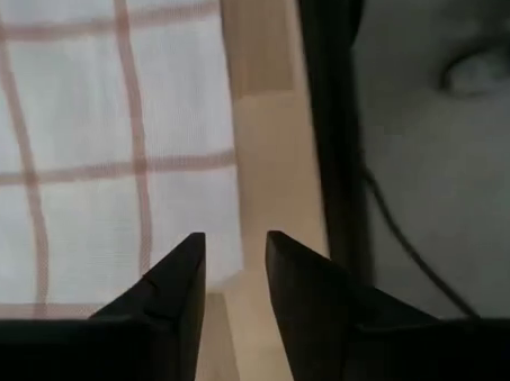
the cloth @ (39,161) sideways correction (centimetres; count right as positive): -9.1
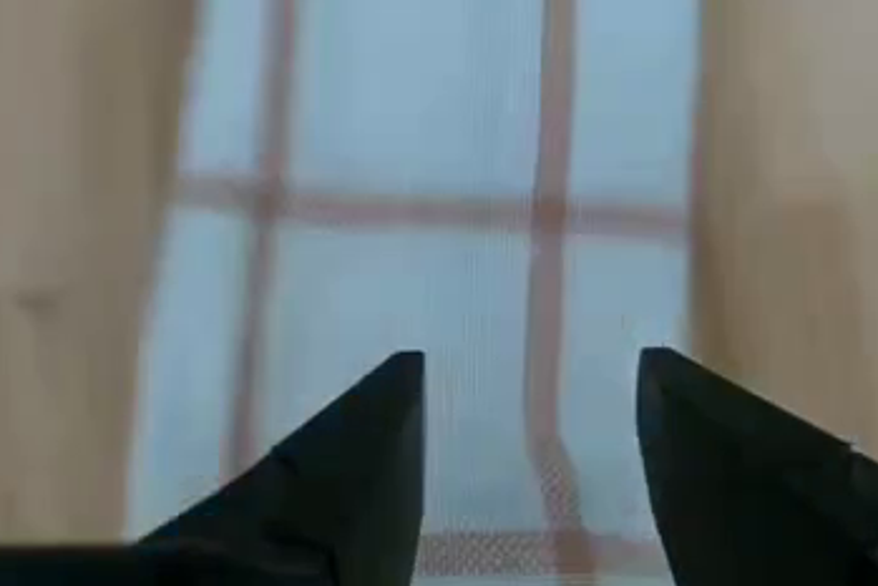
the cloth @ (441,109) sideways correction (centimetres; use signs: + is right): -1.6
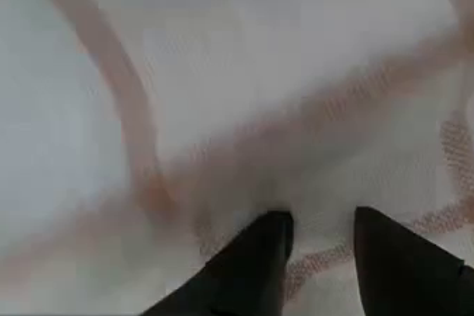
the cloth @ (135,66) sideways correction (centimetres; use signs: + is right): -4.1
